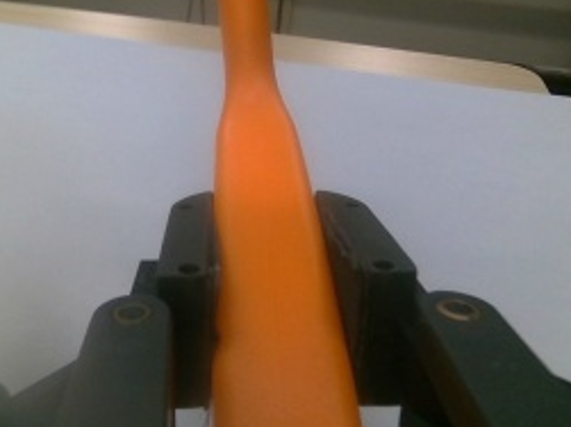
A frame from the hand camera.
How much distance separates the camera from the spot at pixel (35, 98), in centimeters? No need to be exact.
29 centimeters
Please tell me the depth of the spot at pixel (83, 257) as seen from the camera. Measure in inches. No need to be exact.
8 inches
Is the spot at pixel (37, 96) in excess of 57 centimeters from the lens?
No
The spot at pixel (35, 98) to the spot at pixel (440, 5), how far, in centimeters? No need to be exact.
129 centimeters
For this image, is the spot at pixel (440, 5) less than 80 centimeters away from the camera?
No
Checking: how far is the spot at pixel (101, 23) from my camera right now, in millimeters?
433 millimeters
